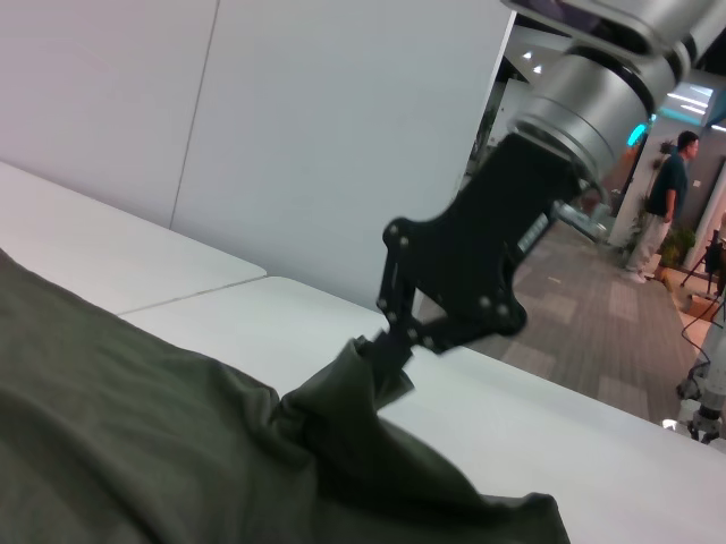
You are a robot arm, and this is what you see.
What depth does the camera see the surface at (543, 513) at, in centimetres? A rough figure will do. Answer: 48 centimetres.
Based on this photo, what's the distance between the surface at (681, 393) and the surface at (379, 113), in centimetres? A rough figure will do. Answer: 168 centimetres.
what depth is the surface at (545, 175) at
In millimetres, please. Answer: 332 millimetres.
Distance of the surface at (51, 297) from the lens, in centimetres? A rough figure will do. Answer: 64 centimetres.
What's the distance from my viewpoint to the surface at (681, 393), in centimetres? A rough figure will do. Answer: 214 centimetres.
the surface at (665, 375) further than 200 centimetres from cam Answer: Yes.
